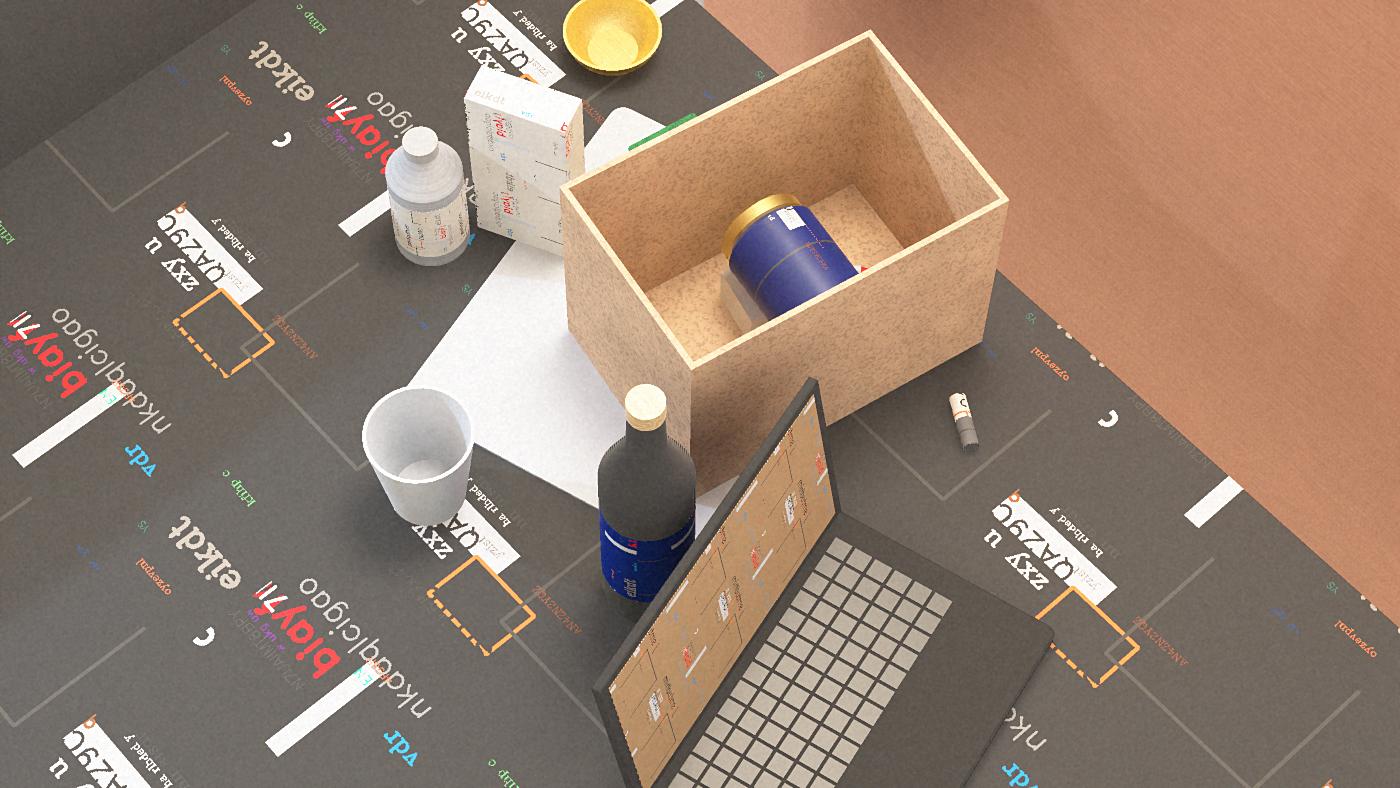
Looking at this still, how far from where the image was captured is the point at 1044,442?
232.4cm

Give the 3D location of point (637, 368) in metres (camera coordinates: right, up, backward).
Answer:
(-0.051, 0.021, -2.233)

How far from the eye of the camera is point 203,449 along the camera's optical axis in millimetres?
2312

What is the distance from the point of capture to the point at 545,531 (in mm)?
2276

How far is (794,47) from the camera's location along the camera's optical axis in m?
3.10

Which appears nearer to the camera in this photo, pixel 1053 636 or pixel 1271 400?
pixel 1053 636

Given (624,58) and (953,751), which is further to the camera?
(624,58)

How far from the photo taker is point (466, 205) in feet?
7.80

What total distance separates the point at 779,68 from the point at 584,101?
702 mm

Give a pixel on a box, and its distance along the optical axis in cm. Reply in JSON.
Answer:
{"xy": [522, 155], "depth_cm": 229.3}

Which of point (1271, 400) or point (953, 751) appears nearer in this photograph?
point (953, 751)

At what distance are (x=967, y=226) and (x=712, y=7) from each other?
1.09 metres

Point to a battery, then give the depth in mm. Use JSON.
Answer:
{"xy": [964, 422], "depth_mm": 2316}

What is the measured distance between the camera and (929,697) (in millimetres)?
2192

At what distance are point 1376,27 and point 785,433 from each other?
24.27 inches

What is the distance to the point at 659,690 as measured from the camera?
208.3 cm

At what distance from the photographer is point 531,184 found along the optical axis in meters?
2.33

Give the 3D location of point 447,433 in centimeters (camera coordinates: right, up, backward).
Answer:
(-21.0, -3.3, -226.7)

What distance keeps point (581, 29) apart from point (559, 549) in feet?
1.74
